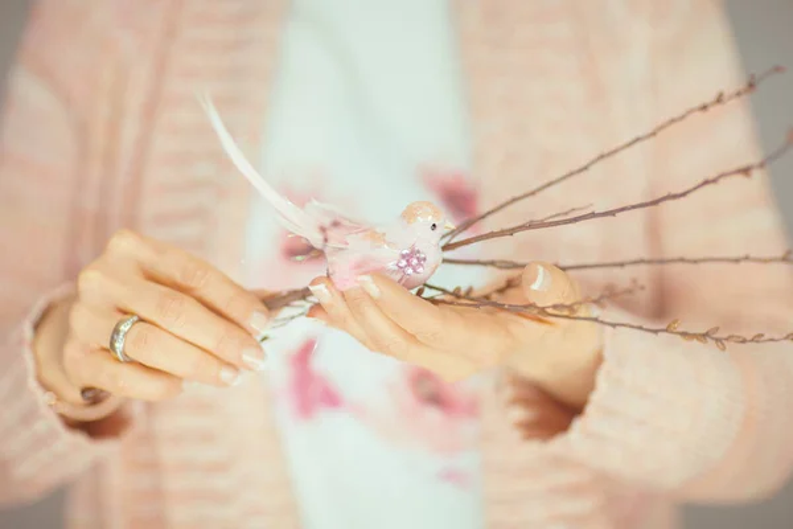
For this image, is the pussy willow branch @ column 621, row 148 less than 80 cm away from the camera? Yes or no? Yes
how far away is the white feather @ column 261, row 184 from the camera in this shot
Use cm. 43.5 cm
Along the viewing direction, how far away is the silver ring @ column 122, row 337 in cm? 50.5 cm
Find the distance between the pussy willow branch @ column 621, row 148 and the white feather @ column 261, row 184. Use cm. 16.3 cm
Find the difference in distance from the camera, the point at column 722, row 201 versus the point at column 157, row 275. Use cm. 13.0 cm
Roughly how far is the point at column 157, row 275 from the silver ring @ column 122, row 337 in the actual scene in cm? 3.7 cm
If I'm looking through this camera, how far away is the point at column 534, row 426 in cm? 57.9 cm
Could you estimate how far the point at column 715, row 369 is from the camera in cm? 57.4 cm
